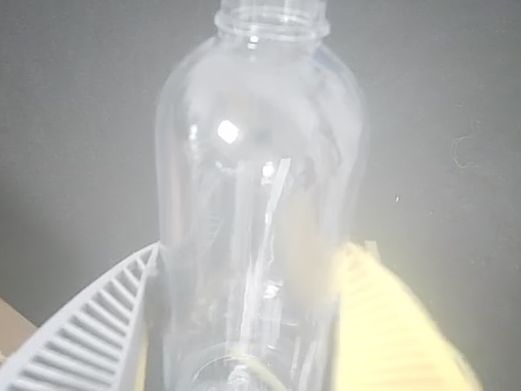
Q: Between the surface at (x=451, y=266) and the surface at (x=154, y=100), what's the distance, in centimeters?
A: Around 13.8 cm
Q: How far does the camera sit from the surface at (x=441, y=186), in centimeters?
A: Around 21.2 cm
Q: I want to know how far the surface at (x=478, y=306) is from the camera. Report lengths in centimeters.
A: Around 20.2 cm
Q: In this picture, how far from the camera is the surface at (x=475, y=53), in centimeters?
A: Around 22.7 cm
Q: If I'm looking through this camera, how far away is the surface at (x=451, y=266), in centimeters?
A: Around 20.5 cm
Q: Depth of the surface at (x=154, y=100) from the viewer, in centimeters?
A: Around 21.4 cm
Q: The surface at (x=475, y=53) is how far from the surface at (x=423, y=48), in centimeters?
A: Around 2.2 cm
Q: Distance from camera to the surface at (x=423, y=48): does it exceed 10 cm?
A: Yes
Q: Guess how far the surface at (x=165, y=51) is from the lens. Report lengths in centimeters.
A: Around 22.0 cm
